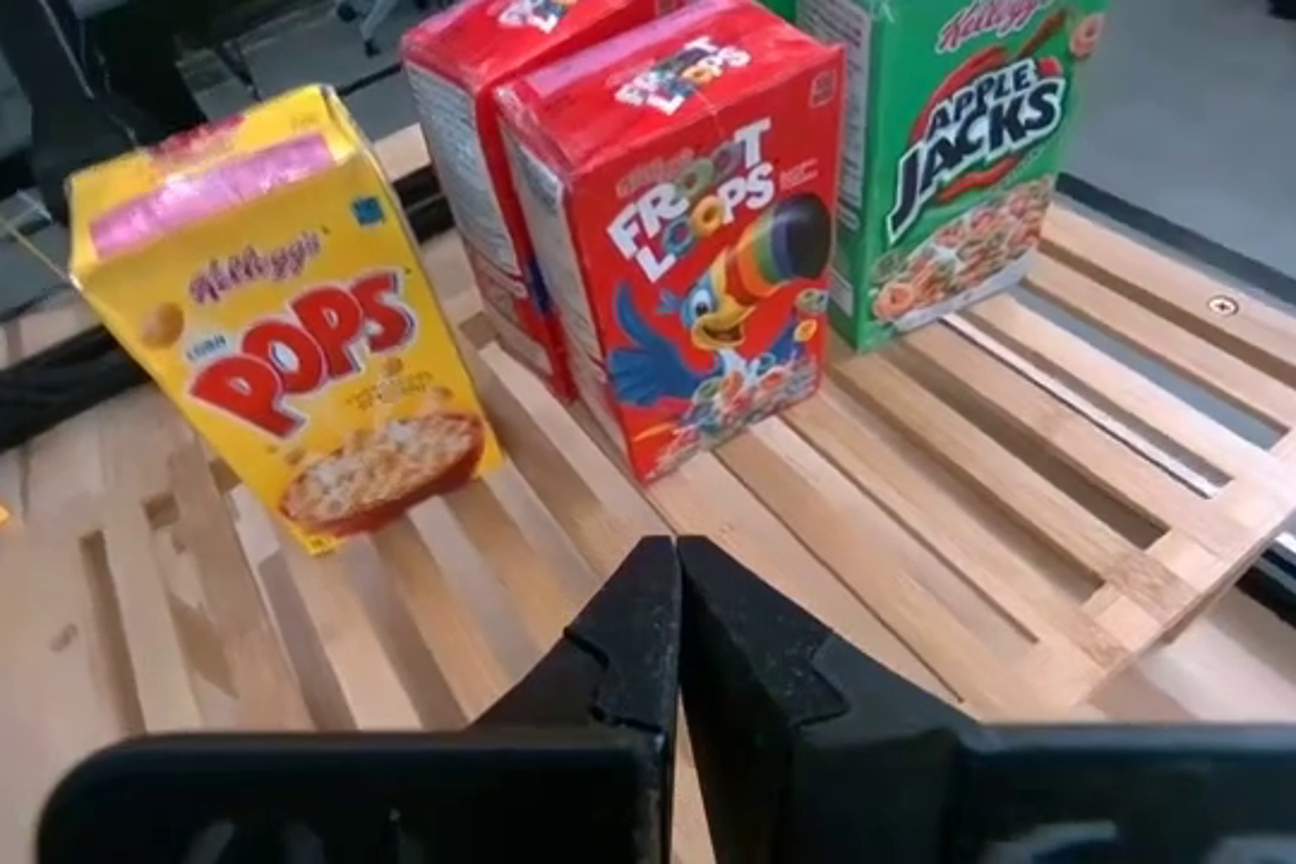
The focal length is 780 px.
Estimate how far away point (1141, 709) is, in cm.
34.3
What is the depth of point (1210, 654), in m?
0.353
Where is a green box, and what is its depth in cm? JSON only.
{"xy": [963, 63], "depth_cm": 20.2}
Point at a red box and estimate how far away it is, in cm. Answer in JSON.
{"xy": [675, 130], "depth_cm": 16.5}
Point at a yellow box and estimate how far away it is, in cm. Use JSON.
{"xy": [248, 274], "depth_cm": 18.4}
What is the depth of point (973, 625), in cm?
20.9
